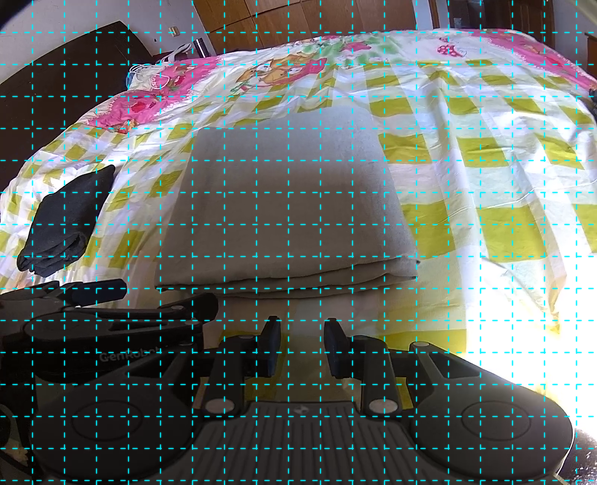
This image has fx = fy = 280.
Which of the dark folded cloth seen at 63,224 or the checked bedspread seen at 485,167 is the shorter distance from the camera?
the checked bedspread
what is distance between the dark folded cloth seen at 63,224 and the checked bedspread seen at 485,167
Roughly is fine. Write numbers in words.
sixty centimetres
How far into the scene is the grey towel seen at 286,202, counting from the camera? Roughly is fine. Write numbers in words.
twenty-two centimetres
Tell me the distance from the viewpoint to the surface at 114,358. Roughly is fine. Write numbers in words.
nine centimetres
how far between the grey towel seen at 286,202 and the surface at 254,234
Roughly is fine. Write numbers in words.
four centimetres
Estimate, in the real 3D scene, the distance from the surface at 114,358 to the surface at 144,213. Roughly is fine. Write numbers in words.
thirty centimetres
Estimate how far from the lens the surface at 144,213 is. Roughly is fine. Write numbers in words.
thirty-three centimetres
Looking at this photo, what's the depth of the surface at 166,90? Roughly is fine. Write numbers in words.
eighty-eight centimetres
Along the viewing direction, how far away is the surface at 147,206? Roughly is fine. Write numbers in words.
thirty-four centimetres
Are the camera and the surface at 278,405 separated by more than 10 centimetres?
no
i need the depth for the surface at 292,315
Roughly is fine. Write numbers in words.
eighteen centimetres
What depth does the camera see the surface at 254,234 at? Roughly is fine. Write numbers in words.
twenty centimetres
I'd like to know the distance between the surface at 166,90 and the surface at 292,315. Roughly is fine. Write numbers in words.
one hundred thirteen centimetres
